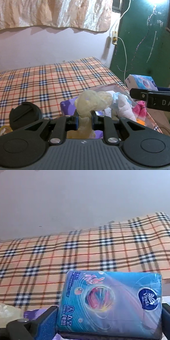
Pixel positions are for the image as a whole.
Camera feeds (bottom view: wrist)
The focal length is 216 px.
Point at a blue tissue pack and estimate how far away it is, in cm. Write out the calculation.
Position in the image: (111, 305)
Endpoints: (58, 304), (162, 309)
Apparent size = √((162 - 58)² + (309 - 304)²) = 104 px
Actual size ≈ 6.4 cm
Distance = focal length × actual size / apparent size = 216 × 6.4 / 104 = 13.3 cm
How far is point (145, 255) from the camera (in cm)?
52.7
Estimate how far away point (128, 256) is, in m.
0.537
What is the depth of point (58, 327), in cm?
12.1
